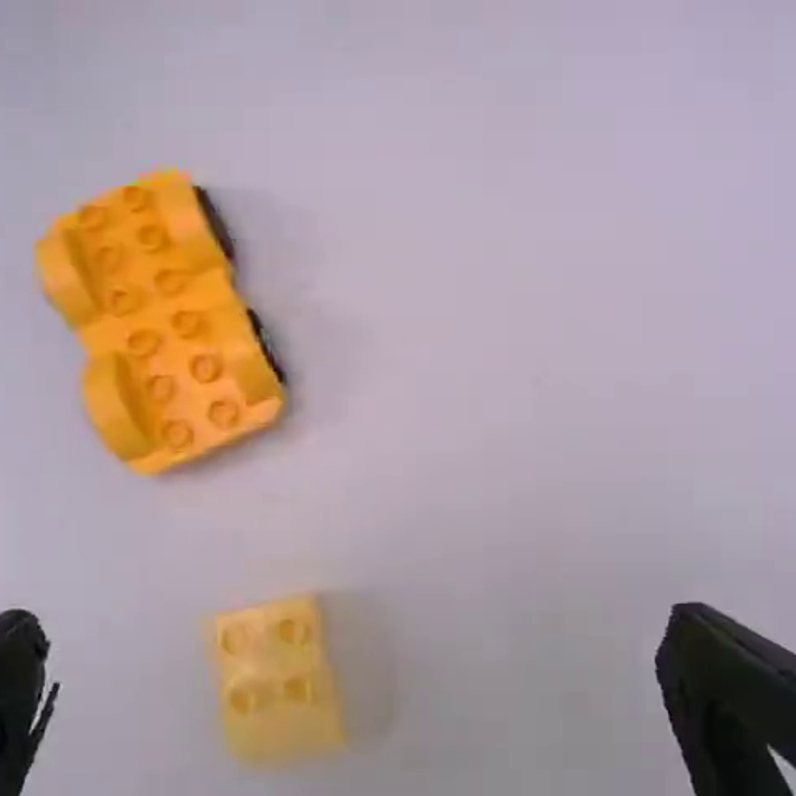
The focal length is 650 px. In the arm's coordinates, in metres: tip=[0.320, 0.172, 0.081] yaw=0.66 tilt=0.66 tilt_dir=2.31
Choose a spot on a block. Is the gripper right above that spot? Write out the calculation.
Block: at (276, 677)
Going straight down, the gripper lands at: (380, 587)
Offset right in the image ≈ -0.031 m
Offset up in the image ≈ -0.023 m
Image right, in the arm's axes = (cos(yaw), sin(yaw)) = (cos(0.66), sin(0.66)) = (0.790, 0.613)
Image up, in the arm's axes = (-sin(yaw), cos(yaw)) = (-0.613, 0.790)
Move = offset right × image right + offset up × image up = -0.031 × (0.790, 0.613) + (-0.023) × (-0.613, 0.790) = (-0.010, -0.037) m
Goal = tip + move = (0.320, 0.172) + (-0.010, -0.037) = (0.310, 0.135) m
Distance to move = √((-0.010)² + (-0.037)²) = 0.038 m
Lined up (within 0.02 m)? 0.038 ≥ 0.02, so no
